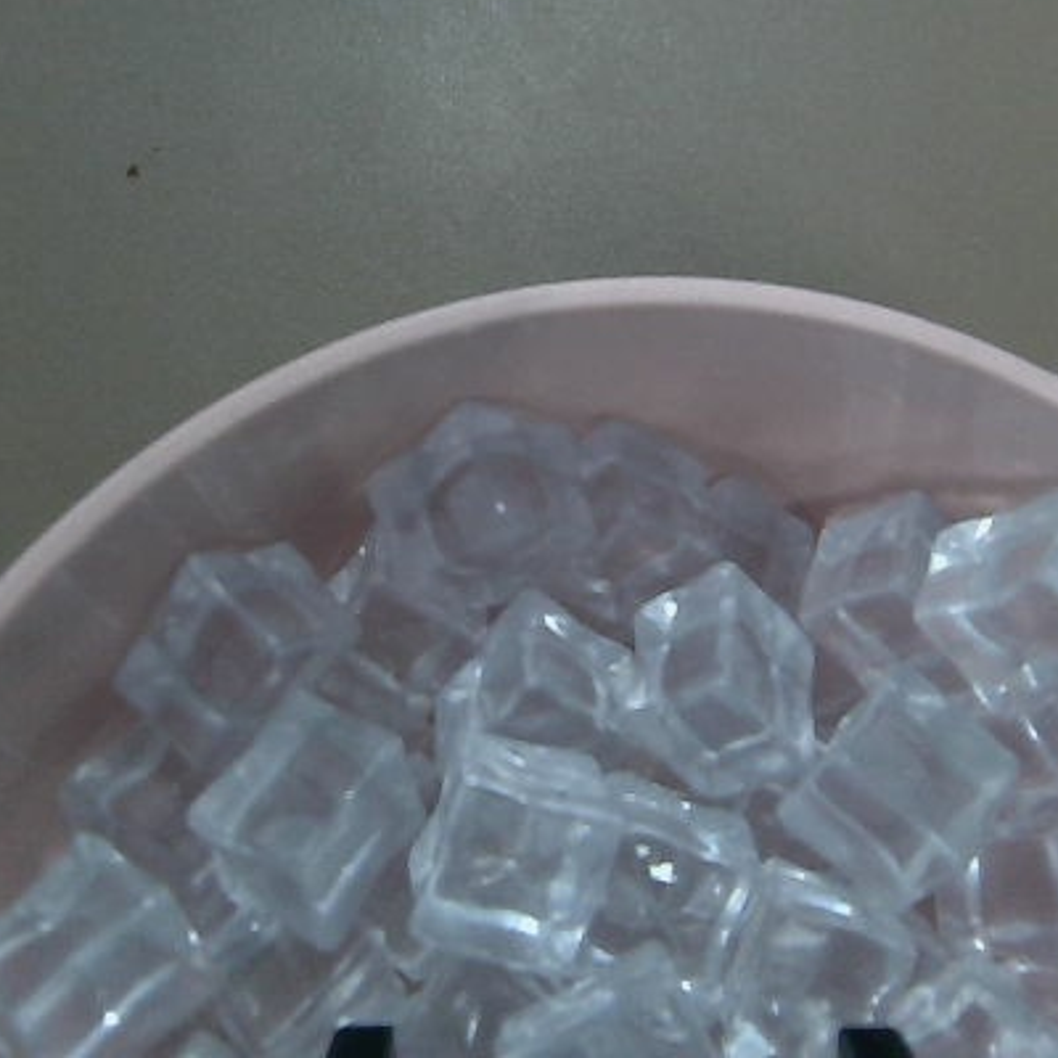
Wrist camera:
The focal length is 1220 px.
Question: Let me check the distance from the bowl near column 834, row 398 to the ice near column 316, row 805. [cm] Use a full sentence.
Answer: The bowl near column 834, row 398 and the ice near column 316, row 805 are 8.9 centimetres apart.

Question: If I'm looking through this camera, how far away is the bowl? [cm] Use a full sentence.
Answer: Seen from the camera, the bowl lies at a depth of 16.6 centimetres.

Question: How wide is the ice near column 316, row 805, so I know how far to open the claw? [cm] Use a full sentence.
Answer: From the image, the width of the ice near column 316, row 805 is estimated at 2.5 centimetres.

